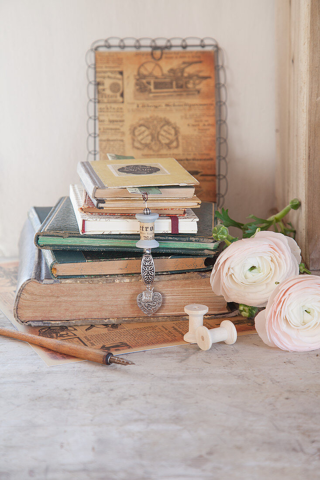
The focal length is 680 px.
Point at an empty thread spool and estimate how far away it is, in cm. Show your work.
Pixel: (215, 335)
Endpoints: (195, 340), (236, 330)
Span in pixels = √((236 − 195)² + (340 − 330)²) = 42 px
Physical span ≈ 4.1 cm
Depth = focal length × physical span ÷ span in pixels = 680 × 4.1 ÷ 42 = 66.4 cm
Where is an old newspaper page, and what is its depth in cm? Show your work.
Pixel: (160, 109)
Endpoints: (103, 51), (215, 188)
Span in pixels = √((215 − 103)² + (188 − 51)²) = 177 px
Physical span ≈ 24.7 cm
Depth = focal length × physical span ÷ span in pixels = 680 × 24.7 ÷ 177 = 94.9 cm
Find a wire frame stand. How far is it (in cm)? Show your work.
Pixel: (157, 56)
Endpoints: (90, 48), (227, 130)
Span in pixels = √((227 − 90)² + (130 − 48)²) = 160 px
Physical span ≈ 22.3 cm
Depth = focal length × physical span ÷ span in pixels = 680 × 22.3 ÷ 160 = 94.8 cm
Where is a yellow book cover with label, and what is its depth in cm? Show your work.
Pixel: (135, 173)
Endpoints: (78, 173), (195, 178)
Span in pixels = √((195 − 78)² + (178 − 173)²) = 117 px
Physical span ≈ 13.1 cm
Depth = focal length × physical span ÷ span in pixels = 680 × 13.1 ÷ 117 = 76.1 cm
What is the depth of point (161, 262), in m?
0.72
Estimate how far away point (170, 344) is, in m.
0.68
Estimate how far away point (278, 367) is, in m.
0.64
